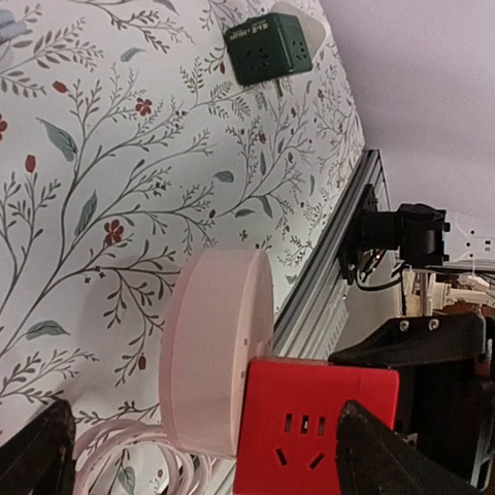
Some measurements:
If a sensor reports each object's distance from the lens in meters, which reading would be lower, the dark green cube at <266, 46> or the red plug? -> the red plug
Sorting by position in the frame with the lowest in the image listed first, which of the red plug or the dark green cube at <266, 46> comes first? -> the red plug
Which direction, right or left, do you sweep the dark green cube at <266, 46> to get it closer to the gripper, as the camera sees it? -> left
